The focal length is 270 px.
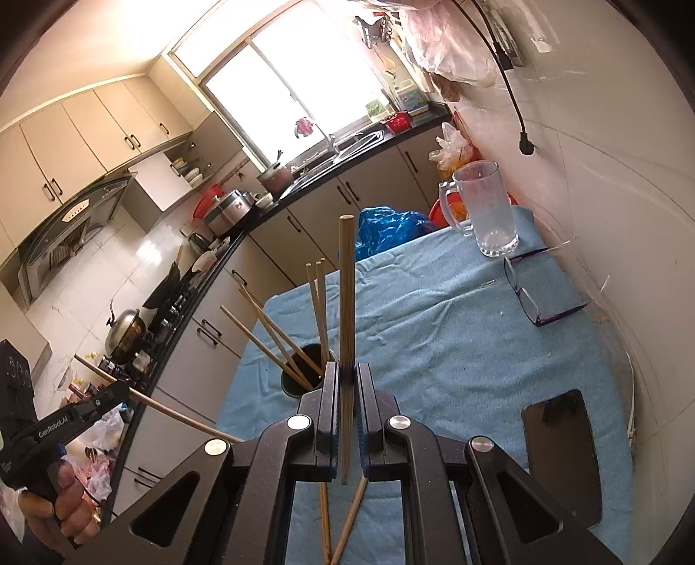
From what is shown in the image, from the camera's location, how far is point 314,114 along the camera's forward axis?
1.60 meters

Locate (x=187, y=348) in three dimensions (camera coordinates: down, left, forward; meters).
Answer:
(0.220, 0.714, 1.071)

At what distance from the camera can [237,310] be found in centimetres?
141.6

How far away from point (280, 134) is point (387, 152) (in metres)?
1.02

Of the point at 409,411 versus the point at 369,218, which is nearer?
the point at 409,411

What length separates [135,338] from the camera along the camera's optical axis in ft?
3.29

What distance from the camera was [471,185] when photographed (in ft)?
1.10

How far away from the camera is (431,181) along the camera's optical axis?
50.22 inches

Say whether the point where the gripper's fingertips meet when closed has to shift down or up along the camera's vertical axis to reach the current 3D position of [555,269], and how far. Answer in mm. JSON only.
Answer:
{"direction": "up", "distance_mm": 85}

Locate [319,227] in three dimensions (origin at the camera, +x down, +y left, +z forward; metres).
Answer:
(-0.444, 0.142, 1.581)

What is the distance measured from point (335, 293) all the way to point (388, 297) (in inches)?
5.78

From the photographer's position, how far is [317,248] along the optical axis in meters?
1.70

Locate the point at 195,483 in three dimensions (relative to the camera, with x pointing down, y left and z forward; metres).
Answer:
(0.052, 0.042, 0.054)

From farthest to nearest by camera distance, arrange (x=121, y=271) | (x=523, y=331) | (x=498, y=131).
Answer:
1. (x=121, y=271)
2. (x=498, y=131)
3. (x=523, y=331)

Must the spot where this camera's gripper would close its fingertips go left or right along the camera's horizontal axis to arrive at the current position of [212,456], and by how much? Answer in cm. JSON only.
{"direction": "left", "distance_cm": 3.9}

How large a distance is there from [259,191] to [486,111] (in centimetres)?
181.1

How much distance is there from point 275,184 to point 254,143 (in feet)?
1.55

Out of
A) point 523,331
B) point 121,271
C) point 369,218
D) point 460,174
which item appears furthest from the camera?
point 121,271

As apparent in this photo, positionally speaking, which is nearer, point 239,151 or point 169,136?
point 169,136

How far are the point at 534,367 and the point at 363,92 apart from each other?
1.94m

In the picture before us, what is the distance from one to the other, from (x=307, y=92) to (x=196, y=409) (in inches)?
81.91

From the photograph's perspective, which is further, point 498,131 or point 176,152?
point 176,152

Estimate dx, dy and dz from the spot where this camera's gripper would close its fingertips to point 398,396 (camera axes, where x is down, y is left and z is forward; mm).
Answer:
(94, -76, 214)

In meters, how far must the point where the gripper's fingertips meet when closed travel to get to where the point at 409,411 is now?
0.23

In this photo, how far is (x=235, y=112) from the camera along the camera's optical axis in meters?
1.60

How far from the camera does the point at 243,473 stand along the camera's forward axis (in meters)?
0.06

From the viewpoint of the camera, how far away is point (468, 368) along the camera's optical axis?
1.020 ft
